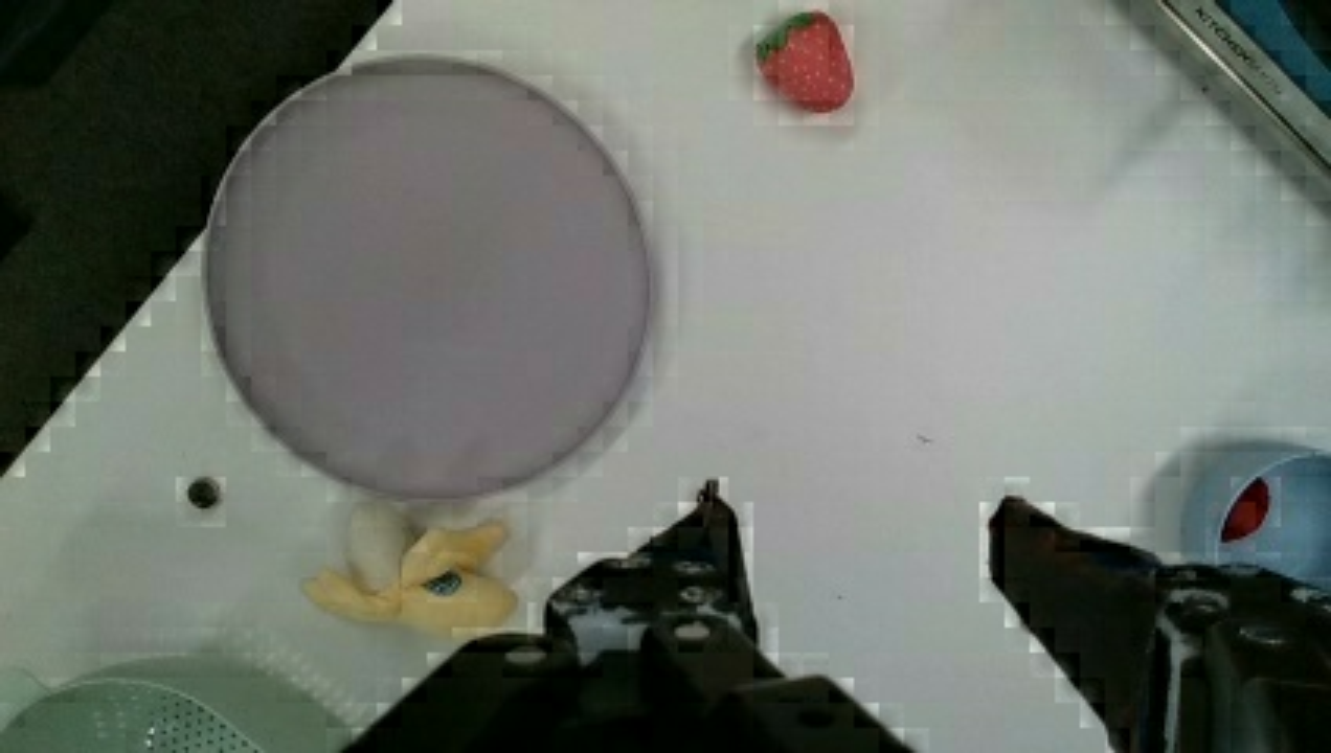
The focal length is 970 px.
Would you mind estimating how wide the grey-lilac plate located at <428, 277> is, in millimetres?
220
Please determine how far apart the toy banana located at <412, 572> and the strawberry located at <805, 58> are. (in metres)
0.331
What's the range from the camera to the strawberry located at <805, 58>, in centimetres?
49.6
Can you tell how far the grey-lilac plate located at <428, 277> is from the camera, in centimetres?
49.0
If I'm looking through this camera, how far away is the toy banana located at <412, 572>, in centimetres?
49.5
